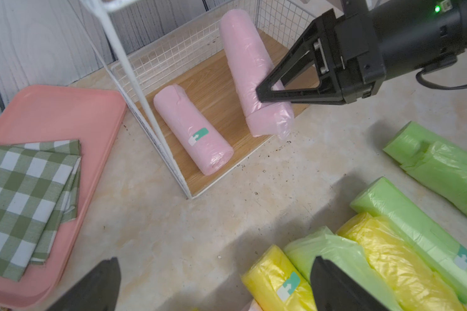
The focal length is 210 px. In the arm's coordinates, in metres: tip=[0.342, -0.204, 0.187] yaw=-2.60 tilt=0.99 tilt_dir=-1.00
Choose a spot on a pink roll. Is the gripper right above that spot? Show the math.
Pink roll: pixel (249, 58)
Spot straight below the gripper: (218, 273)
Offset right in the image ≈ 0.043 m
Offset up in the image ≈ 0.189 m
Image right, in the arm's axes = (cos(yaw), sin(yaw)) = (cos(-2.60), sin(-2.60)) = (-0.857, -0.516)
Image up, in the arm's axes = (-sin(yaw), cos(yaw)) = (0.516, -0.857)
Move = offset right × image right + offset up × image up = 0.043 × (-0.857, -0.516) + 0.189 × (0.516, -0.857) = (0.061, -0.184) m
Target = tip + move = (0.342, -0.204) + (0.061, -0.184) = (0.403, -0.388) m
Length of the move = √(0.061² + (-0.184)²) = 0.194 m
Lined up (within 0.02 m)? 0.194 ≥ 0.02, so no
